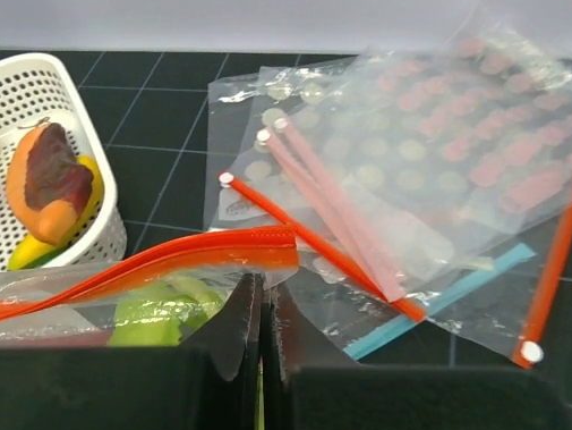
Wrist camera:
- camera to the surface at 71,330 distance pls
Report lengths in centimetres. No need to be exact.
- 16 cm.
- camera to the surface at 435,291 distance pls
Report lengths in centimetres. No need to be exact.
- 38 cm.
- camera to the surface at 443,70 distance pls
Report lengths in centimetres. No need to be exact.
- 53 cm.
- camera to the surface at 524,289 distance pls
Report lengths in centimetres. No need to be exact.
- 38 cm.
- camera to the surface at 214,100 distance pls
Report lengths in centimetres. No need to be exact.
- 57 cm.
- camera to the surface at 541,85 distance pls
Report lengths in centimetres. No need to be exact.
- 50 cm.
